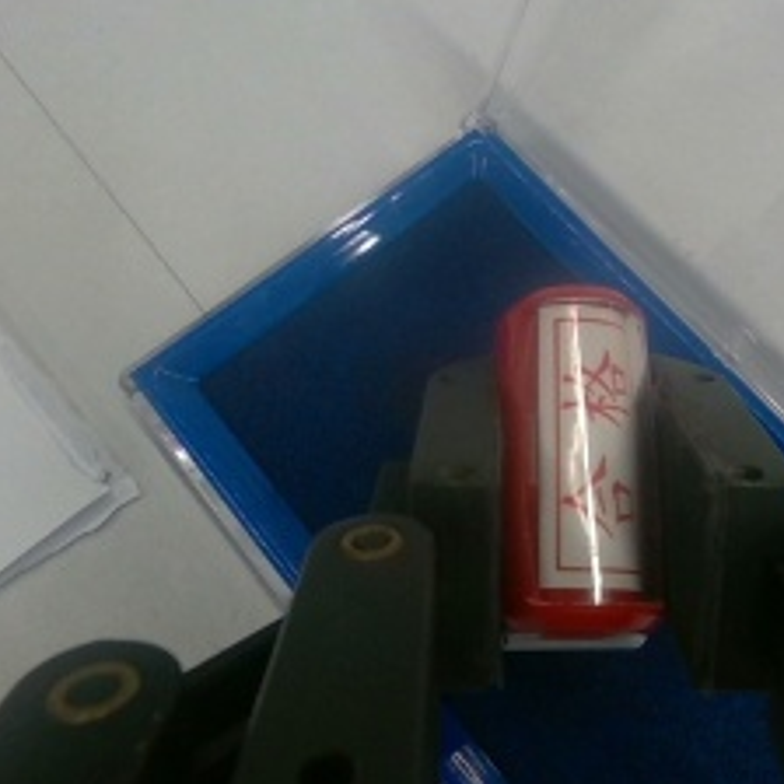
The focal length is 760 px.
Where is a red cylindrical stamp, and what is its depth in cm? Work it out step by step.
Location: (572, 337)
Opposite edges: (573, 287), (583, 634)
Size in pixels = √((583 − 573)² + (634 − 287)²) = 347 px
Physical size ≈ 4.2 cm
Depth = focal length × physical size ÷ size in pixels = 760 × 4.2 ÷ 347 = 9.2 cm
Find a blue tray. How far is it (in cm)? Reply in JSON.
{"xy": [278, 390], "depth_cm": 13.4}
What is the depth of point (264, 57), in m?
0.176
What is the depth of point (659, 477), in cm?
9.0
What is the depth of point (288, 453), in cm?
13.0
